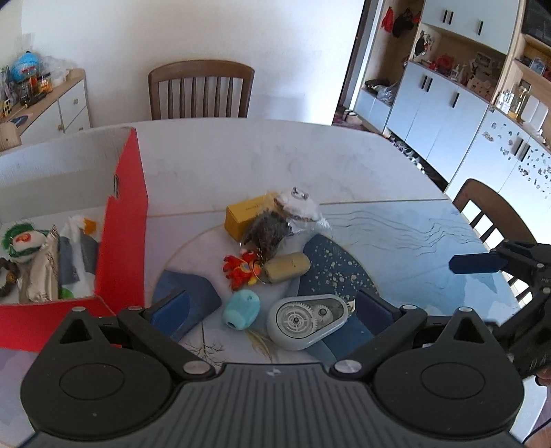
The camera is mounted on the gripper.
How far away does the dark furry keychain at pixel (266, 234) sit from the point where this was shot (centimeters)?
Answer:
I'd estimate 26.9 centimeters.
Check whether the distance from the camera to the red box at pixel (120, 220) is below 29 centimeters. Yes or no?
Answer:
Yes
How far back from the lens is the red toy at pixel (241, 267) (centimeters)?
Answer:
25.6 centimeters from the camera.
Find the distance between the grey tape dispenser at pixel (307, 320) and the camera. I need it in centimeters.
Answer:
Roughly 22.9 centimeters.
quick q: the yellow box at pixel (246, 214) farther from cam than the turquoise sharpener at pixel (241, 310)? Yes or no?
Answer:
Yes
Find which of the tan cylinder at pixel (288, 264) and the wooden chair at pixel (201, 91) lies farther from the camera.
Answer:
The wooden chair, it's more distant.
